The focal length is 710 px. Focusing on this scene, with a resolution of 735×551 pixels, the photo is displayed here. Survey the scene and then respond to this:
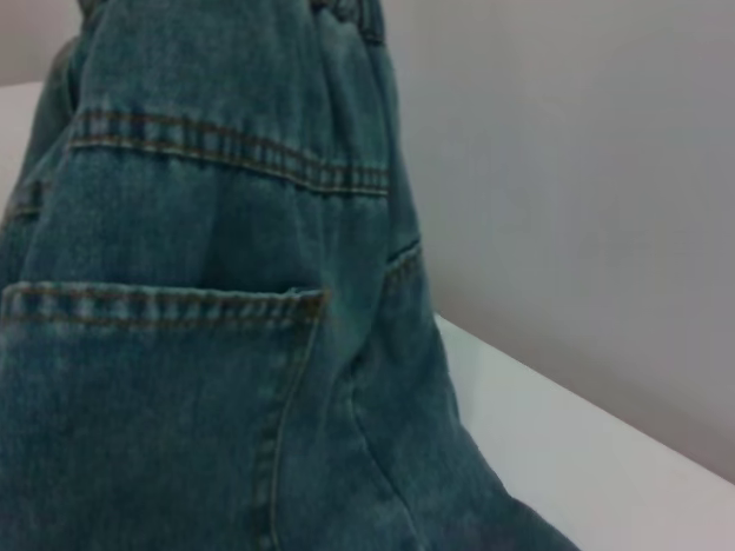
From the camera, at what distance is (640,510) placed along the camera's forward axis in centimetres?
30.3

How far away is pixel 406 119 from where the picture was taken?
424 millimetres

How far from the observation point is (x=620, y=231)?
34.7 cm

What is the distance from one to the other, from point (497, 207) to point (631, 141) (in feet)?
0.28

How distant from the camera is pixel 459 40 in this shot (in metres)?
0.38

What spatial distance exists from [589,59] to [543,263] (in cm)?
10.7

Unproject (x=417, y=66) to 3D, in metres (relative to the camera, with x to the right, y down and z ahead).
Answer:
(0.028, -0.118, 0.406)

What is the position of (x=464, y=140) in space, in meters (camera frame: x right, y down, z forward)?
(0.054, -0.075, 0.397)

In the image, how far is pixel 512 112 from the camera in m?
0.37

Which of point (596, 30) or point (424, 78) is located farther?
point (424, 78)

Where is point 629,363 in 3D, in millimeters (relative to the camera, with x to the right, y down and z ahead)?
(134, 45, 366)

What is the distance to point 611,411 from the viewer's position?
1.256 feet

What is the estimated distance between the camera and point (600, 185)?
0.35 metres

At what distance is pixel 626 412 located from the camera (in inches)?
14.84

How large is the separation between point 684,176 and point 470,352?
14.1cm

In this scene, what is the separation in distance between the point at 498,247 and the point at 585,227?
57 mm

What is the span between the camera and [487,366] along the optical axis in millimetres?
381

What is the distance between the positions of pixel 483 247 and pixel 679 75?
14.2 cm

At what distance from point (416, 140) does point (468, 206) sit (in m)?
0.05

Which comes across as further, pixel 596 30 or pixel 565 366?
pixel 565 366
